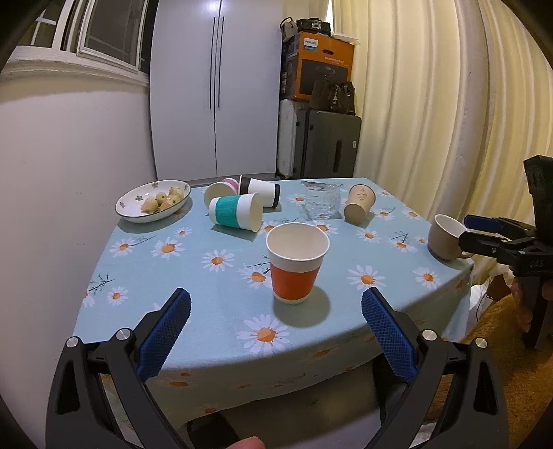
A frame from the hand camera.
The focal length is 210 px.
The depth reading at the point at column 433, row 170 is 811 millimetres.
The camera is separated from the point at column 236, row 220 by 385 millimetres.
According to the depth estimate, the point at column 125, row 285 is 269 millimetres from the camera.
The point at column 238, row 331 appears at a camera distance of 236 millimetres.
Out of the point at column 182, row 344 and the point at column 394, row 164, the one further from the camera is the point at column 394, row 164.
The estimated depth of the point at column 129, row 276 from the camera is 287 millimetres.
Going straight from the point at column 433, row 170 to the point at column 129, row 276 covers 1196 millimetres.
